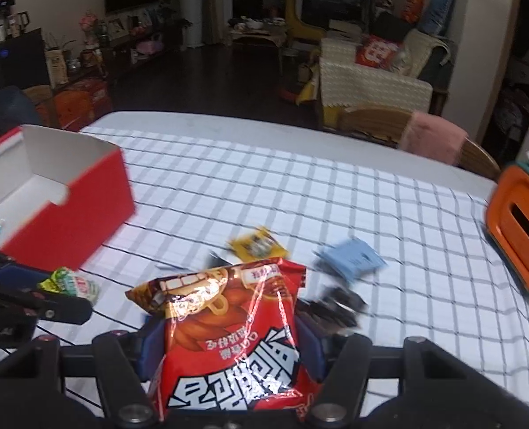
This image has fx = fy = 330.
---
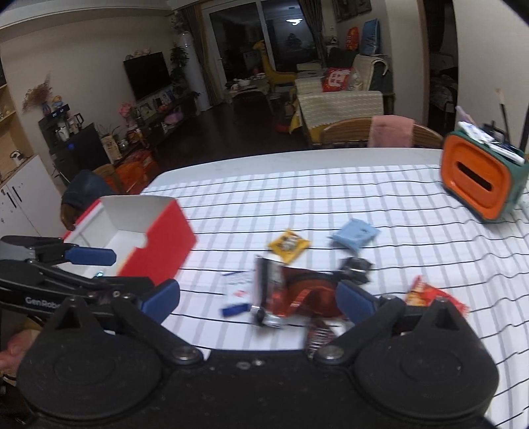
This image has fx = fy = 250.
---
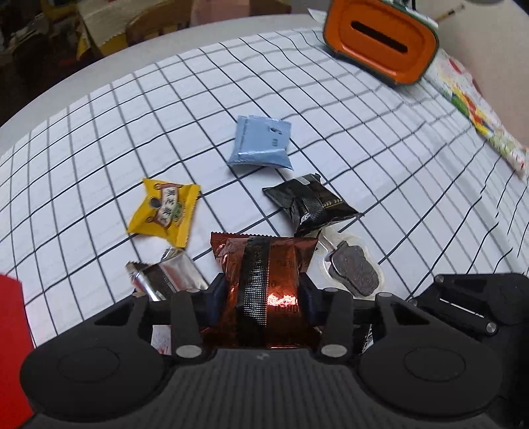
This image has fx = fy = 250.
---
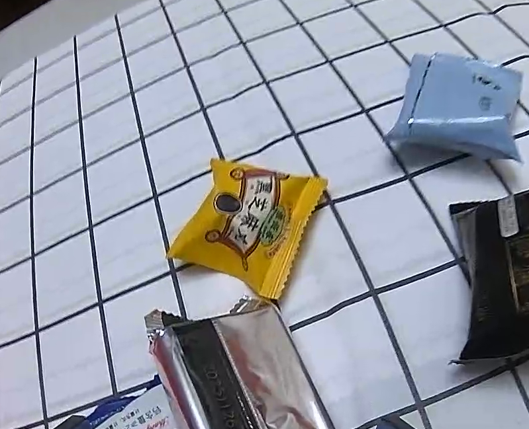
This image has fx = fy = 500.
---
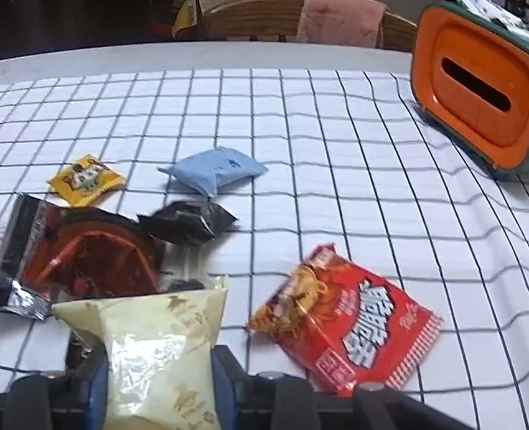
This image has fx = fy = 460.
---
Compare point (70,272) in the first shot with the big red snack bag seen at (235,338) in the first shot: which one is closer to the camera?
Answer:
The big red snack bag seen at (235,338) in the first shot
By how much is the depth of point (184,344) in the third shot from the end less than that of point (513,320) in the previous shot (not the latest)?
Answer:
7.9cm
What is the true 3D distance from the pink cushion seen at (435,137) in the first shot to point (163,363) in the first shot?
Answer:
Around 81.7cm
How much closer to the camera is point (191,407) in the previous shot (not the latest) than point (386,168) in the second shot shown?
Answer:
39.1cm
